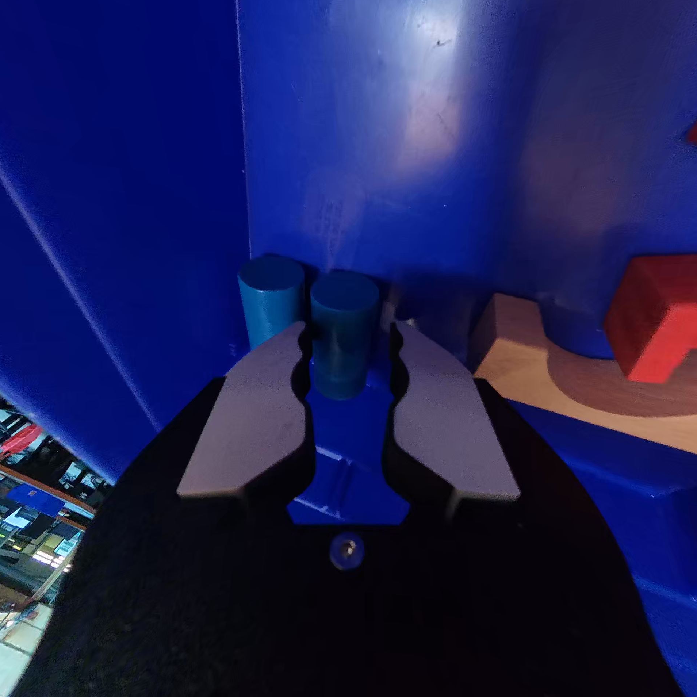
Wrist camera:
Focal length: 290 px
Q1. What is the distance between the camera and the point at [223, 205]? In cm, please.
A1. Roughly 11.8cm.

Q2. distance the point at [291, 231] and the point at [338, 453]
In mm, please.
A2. Around 115mm, point to point.

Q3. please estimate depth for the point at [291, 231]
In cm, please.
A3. The point at [291, 231] sits about 13.3cm away.

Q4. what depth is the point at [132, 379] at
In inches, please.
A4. Its depth is about 4.5in.

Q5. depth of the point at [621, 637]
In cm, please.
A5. It's 4.3cm away.

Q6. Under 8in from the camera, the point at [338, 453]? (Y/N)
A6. Y

